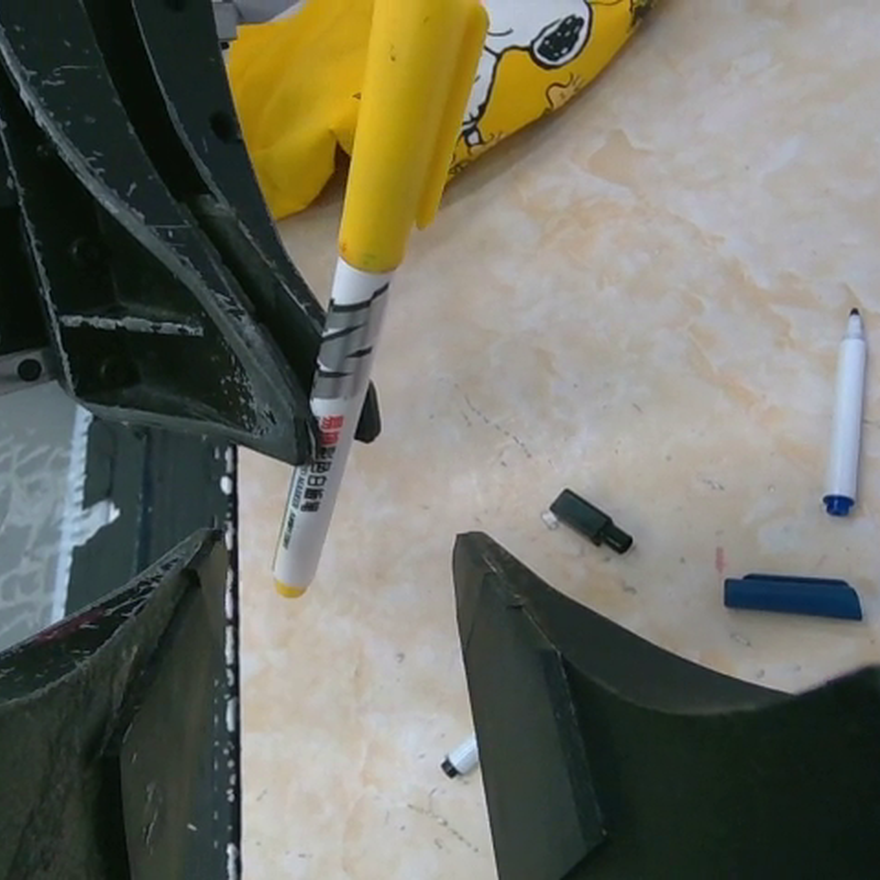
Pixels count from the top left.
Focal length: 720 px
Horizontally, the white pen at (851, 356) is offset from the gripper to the right.
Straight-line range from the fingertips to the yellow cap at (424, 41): 9.4 cm.
